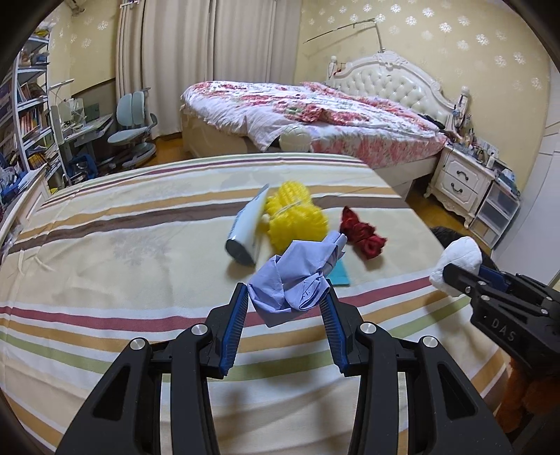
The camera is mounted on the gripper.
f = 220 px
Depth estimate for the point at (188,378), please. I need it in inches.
~2.0in
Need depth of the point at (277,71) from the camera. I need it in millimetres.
~2418mm
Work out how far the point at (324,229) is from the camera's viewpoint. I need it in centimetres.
~18.4cm
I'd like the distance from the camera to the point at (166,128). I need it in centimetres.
~218.0cm
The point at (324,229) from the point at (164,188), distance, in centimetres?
~24.7cm
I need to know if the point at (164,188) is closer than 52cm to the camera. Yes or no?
Yes
